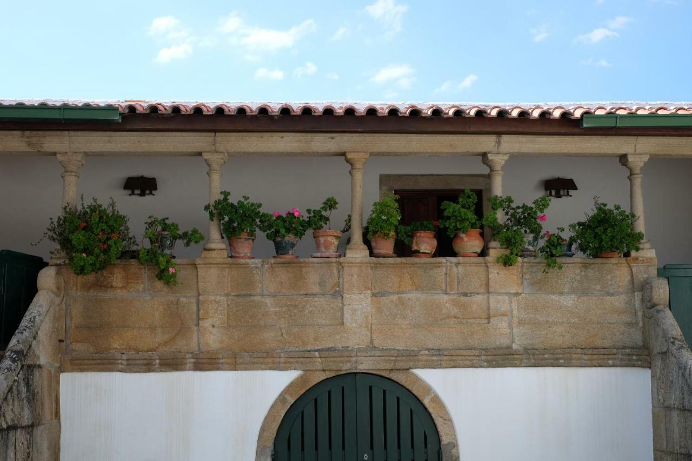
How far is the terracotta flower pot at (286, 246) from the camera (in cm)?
756.6
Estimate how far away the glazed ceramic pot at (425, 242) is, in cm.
762.9
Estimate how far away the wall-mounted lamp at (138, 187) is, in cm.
885.2
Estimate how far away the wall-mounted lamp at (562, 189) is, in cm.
902.3
